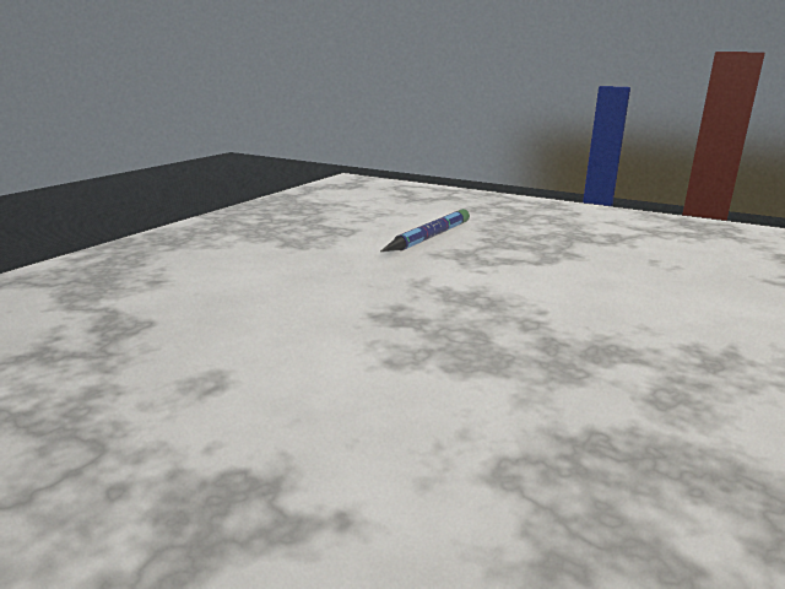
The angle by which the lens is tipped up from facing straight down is 68 deg.
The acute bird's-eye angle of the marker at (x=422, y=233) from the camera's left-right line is 56 deg.
